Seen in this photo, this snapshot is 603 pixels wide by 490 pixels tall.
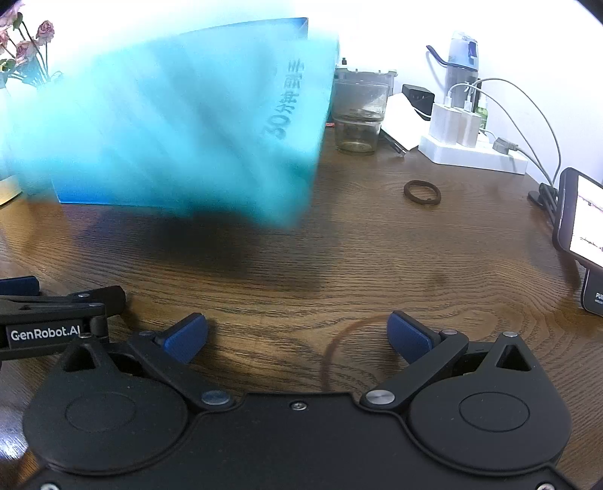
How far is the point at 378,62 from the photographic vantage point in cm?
50.6

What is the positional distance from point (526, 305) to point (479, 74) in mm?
575

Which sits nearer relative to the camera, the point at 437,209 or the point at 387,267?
the point at 387,267

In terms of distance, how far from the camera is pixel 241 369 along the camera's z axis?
136 mm

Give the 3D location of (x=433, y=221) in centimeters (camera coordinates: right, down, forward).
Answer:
(13.1, -2.5, 24.9)

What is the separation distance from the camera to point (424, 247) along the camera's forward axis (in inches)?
8.55

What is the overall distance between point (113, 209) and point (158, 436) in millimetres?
315

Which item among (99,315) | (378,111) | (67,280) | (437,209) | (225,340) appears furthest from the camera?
(378,111)

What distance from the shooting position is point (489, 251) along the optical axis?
0.212m

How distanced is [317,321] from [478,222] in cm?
20.9

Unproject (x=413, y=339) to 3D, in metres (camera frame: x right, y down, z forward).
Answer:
(0.046, 0.037, 0.102)

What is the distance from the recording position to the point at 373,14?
0.430 meters

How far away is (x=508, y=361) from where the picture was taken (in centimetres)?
6.7

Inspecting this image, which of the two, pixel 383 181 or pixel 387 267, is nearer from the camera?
pixel 387 267

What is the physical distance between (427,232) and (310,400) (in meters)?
0.217

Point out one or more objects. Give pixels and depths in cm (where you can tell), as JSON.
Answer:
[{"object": "light cyan shopping bag", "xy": [170, 132]}, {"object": "wooden table", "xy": [377, 245], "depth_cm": 22.0}, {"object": "phone", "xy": [580, 215]}, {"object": "hair tie", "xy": [422, 193]}, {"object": "blue box", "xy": [75, 192]}]

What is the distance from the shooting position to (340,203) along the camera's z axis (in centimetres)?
27.3

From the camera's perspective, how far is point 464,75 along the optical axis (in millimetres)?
440
